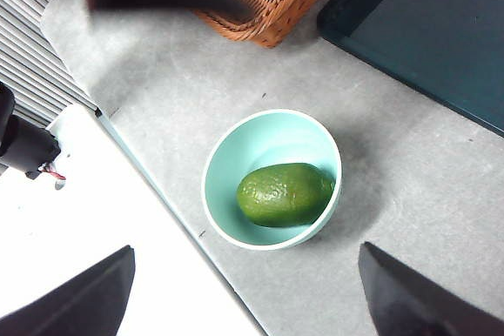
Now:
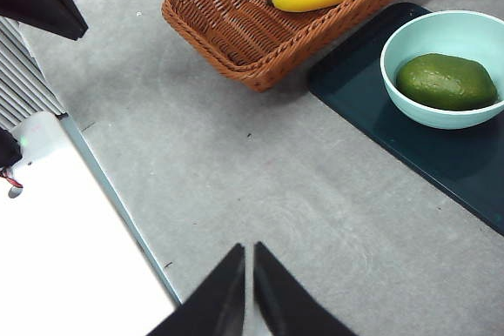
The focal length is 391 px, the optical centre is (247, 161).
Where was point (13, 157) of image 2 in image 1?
[53, 152]
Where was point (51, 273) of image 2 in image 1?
[101, 254]
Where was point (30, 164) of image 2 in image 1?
[68, 156]
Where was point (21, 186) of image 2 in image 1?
[64, 178]
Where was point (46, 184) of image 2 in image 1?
[85, 172]
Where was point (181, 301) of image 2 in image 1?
[218, 266]
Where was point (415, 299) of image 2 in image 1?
[450, 239]
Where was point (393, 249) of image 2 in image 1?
[423, 190]
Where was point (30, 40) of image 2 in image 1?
[52, 37]
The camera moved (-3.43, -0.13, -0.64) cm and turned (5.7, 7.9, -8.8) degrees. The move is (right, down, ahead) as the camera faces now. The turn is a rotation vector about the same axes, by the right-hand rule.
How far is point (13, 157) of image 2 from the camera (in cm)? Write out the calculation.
Match in image 1: (53, 152)
Lens distortion: small
Without the rotation = (53, 152) rotated by (-5.7, -7.9, 8.8) degrees = (-18, 155)
Parallax in x = -18 − 13 = -31 px
Pixels from centre = -18 − 247 = -265 px
Depth = (focal length × move right − pixels from centre × move ahead) ÷ parallax = (391 × (-3.43) − (-265) × (-0.64)) ÷ (-31) = (-1341.13 − 169.6) ÷ (-31) = -1510.73 ÷ (-31) = 48.7 cm
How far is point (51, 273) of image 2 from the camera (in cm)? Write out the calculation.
Match in image 1: (101, 254)
Lens distortion: small
Without the rotation = (101, 254) rotated by (-5.7, -7.9, 8.8) degrees = (13, 274)
Parallax in x = 13 − 51 = -38 px
Pixels from centre = 13 − 247 = -234 px
Depth = (focal length × move right − pixels from centre × move ahead) ÷ parallax = (391 × (-3.43) − (-234) × (-0.64)) ÷ (-38) = (-1341.13 − 149.76) ÷ (-38) = -1490.89 ÷ (-38) = 39.2 cm
